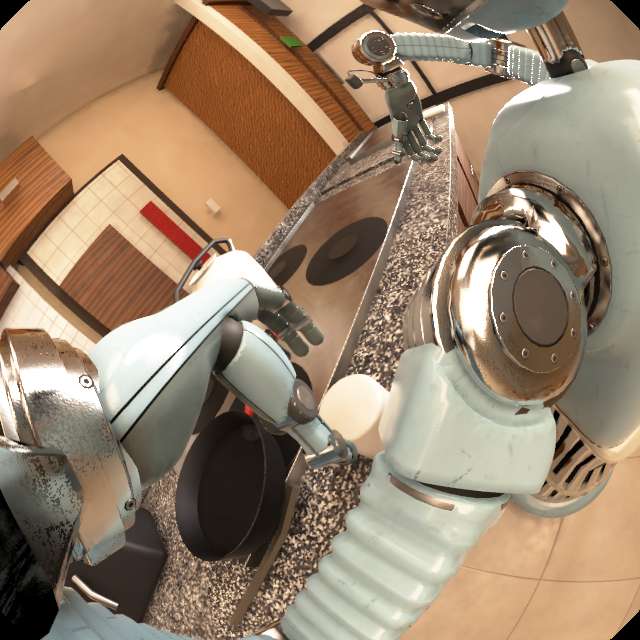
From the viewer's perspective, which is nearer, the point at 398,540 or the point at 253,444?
the point at 398,540

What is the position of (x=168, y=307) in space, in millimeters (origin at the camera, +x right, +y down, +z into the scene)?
(-61, -5, 93)

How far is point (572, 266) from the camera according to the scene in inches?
3.17

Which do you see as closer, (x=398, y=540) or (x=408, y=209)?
(x=398, y=540)

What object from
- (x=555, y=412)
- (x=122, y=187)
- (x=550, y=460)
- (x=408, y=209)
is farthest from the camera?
(x=122, y=187)

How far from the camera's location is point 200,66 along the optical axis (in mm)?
1271

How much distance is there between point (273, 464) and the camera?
0.323m

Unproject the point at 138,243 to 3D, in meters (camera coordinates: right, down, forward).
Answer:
(-1.266, -0.534, 1.456)

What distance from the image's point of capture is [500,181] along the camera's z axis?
0.423 feet

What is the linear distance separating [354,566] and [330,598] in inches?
1.32

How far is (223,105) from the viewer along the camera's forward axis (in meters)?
1.613

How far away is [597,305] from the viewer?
0.086 meters

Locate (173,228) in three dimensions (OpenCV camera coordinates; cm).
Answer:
(-106.5, -66.5, 160.7)

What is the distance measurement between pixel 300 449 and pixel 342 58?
9.662ft

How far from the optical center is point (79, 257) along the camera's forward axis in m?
1.151

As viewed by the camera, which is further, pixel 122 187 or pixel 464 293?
pixel 122 187

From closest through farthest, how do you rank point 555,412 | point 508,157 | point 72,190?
point 508,157 < point 555,412 < point 72,190

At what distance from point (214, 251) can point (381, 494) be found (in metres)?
2.065

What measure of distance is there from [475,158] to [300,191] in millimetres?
1829

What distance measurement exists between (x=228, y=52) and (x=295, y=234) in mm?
1814

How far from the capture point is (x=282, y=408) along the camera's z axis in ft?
0.368

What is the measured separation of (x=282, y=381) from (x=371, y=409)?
6.47 inches

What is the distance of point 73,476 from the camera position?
0.024 meters
